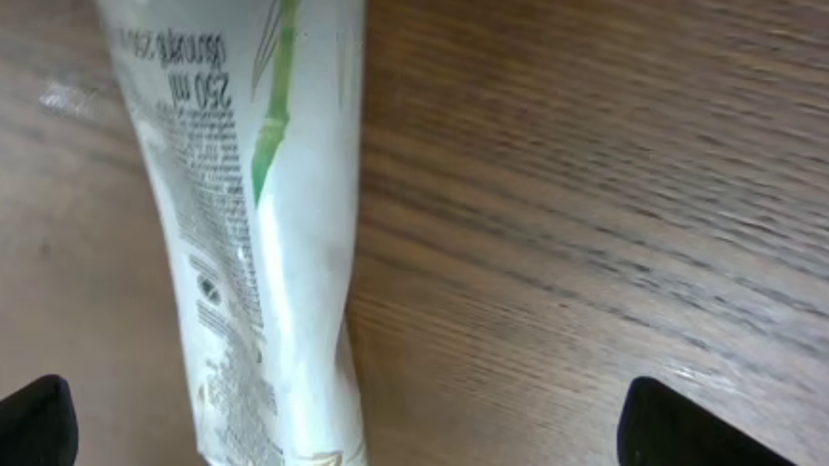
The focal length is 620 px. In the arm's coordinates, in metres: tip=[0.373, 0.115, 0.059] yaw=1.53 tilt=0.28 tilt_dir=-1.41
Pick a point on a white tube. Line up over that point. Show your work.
White tube: pixel (232, 6)
Spot straight below the gripper: (413, 204)
Offset right in the picture ≈ -0.025 m
Offset up in the picture ≈ 0.054 m
Picture right, in the arm's axes = (cos(yaw), sin(yaw)) = (cos(1.53), sin(1.53)) = (0.041, 0.999)
Picture up, in the arm's axes = (-sin(yaw), cos(yaw)) = (-0.999, 0.041)
Move = offset right · picture right + offset up · picture up = -0.025 · (0.041, 0.999) + 0.054 · (-0.999, 0.041) = (-0.055, -0.023) m
Goal = tip + move = (0.373, 0.115) + (-0.055, -0.023) = (0.318, 0.092) m
Length of the move = √((-0.055)² + (-0.023)²) = 0.060 m
Already lined up (within 0.02 m)? 0.060 ≥ 0.02, so no
